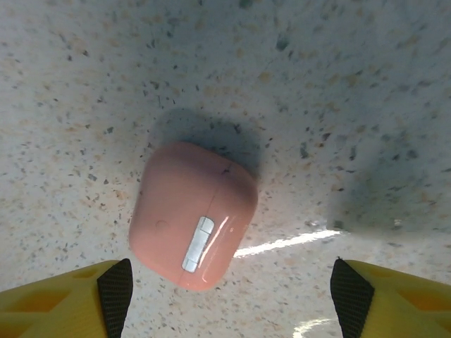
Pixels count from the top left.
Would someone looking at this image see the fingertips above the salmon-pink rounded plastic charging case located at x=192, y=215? No
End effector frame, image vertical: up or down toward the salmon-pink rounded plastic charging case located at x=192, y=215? Up
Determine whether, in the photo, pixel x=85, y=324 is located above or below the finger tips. Below
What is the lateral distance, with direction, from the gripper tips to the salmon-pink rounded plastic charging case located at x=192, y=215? Left by 1.3cm
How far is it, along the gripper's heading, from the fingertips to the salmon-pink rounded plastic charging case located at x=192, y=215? 1.2cm
